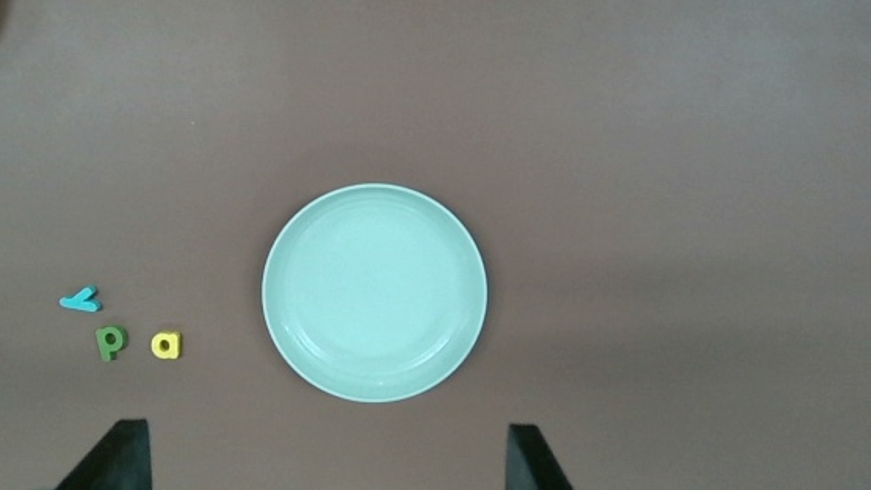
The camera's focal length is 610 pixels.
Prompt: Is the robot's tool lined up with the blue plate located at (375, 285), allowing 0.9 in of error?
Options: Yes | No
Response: No

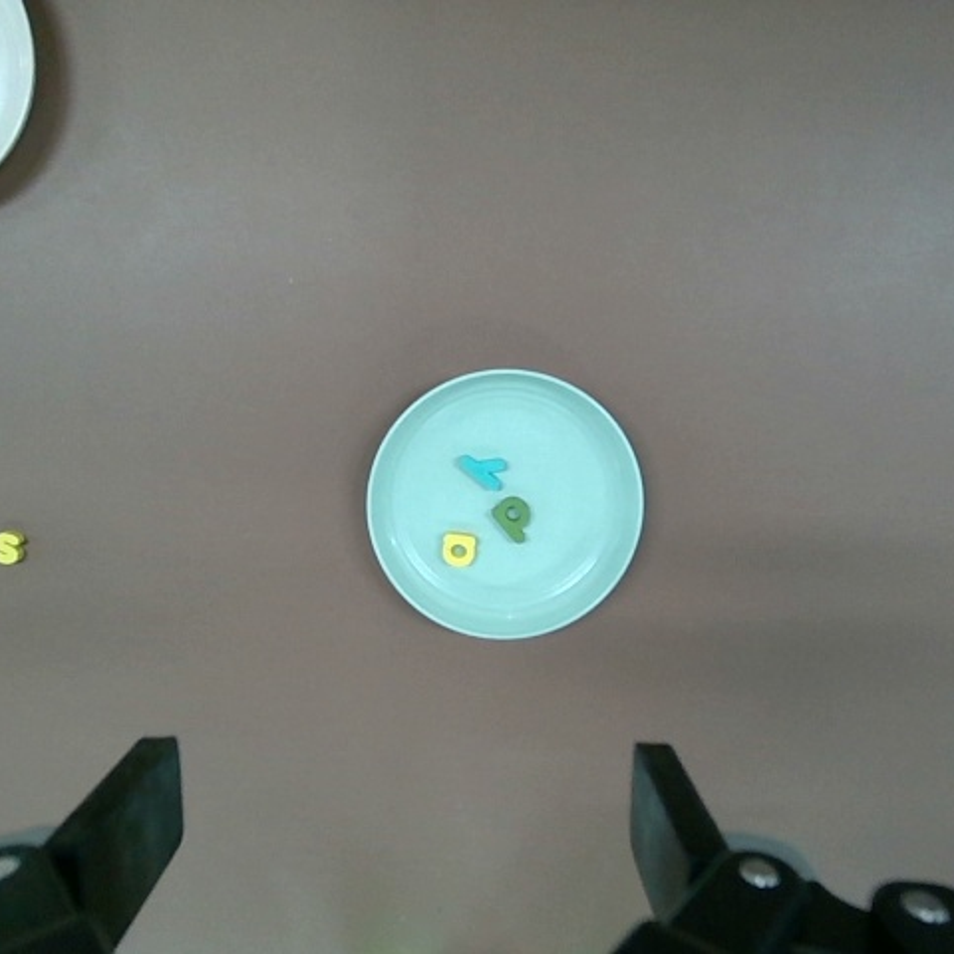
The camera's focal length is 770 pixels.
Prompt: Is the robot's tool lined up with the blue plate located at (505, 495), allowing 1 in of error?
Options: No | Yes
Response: No

